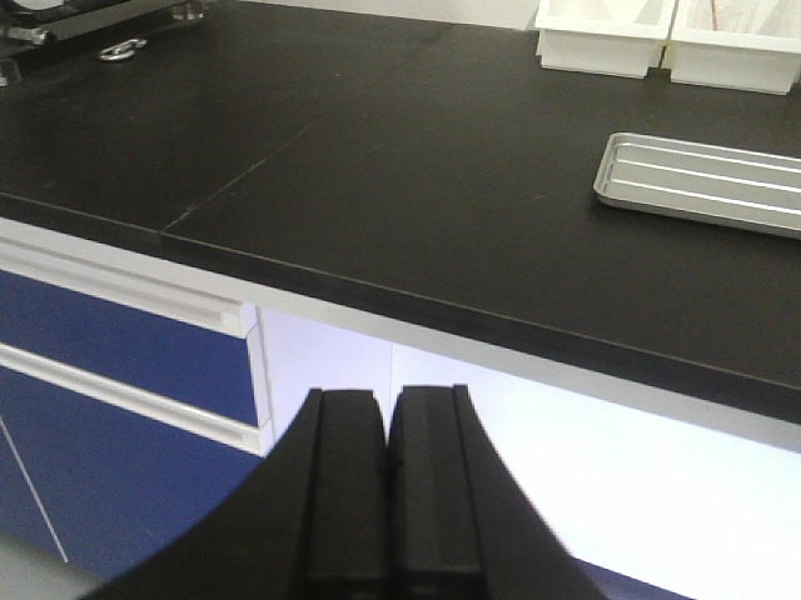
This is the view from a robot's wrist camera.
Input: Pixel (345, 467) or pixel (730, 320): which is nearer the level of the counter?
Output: pixel (730, 320)
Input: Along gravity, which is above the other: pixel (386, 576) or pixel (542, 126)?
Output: pixel (386, 576)
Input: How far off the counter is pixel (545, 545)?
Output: 16.3cm
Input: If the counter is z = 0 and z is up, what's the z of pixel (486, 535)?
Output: 16.1cm
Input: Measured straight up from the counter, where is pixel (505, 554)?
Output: 16.3cm
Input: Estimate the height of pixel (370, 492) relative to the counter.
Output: 15.5cm
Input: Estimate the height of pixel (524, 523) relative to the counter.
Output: 16.1cm
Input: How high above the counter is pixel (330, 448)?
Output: 15.2cm
